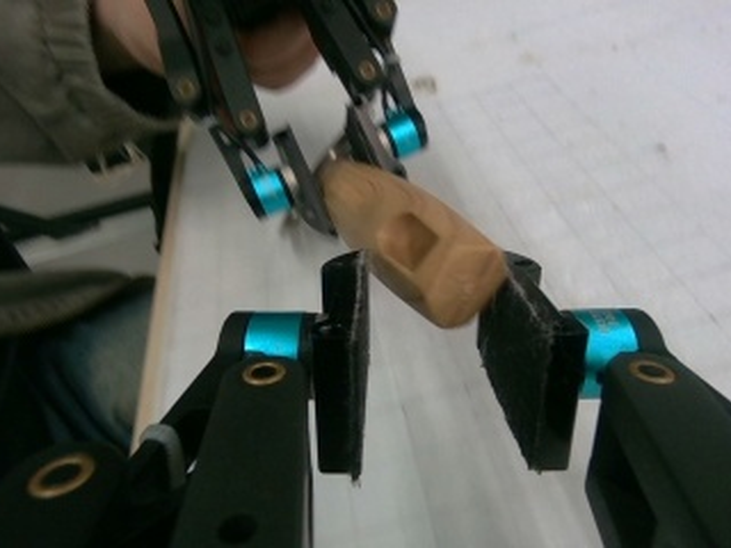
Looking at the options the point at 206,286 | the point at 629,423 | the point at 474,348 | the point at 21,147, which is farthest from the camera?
the point at 21,147

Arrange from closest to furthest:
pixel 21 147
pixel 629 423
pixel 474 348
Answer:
pixel 629 423, pixel 474 348, pixel 21 147

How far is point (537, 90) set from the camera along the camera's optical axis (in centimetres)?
30.7

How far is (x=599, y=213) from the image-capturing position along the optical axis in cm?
22.6

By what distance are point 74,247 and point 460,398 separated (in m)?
1.506

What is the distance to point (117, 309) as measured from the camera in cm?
38.1

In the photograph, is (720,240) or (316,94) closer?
(720,240)

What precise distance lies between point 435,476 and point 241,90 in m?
0.143

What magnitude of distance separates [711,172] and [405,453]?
0.639ft

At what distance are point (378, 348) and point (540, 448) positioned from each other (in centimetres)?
12.7

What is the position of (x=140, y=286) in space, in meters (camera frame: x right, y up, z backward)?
(-0.187, -0.010, -0.416)

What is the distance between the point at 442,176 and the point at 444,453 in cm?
15.2

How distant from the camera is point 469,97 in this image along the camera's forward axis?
317mm

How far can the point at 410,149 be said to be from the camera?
0.173m

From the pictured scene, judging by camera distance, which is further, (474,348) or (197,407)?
(474,348)

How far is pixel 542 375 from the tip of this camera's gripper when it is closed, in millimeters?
44

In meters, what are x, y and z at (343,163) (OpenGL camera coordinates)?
(-0.007, 0.037, -0.164)

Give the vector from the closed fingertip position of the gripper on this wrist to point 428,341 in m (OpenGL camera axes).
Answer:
(0.014, -0.021, -0.086)

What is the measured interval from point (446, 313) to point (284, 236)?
0.602 feet

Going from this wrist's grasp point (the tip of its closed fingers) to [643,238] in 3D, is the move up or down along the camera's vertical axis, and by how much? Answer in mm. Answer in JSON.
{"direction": "up", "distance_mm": 22}

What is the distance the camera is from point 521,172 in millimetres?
256

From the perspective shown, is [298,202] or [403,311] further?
[403,311]

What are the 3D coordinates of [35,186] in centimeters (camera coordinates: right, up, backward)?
(-107.0, 28.6, -162.2)

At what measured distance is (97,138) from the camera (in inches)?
12.26

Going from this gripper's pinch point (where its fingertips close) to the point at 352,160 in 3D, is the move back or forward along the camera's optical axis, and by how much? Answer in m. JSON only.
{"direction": "forward", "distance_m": 0.061}

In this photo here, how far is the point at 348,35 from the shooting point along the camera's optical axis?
0.563ft

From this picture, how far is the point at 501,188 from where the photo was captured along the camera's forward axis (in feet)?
0.824
